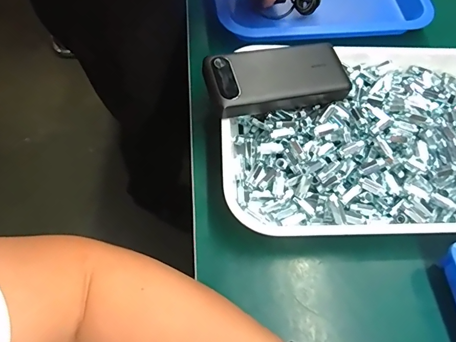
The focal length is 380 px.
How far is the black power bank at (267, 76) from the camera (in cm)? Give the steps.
Edge pixels: (206, 87), (345, 69)
Physical size ≈ 15.3 cm
Apparent size = √((345 - 206)² + (87 - 69)²) = 140 px
Distance = focal length × physical size / apparent size = 380 × 15.3 / 140 = 41.5 cm
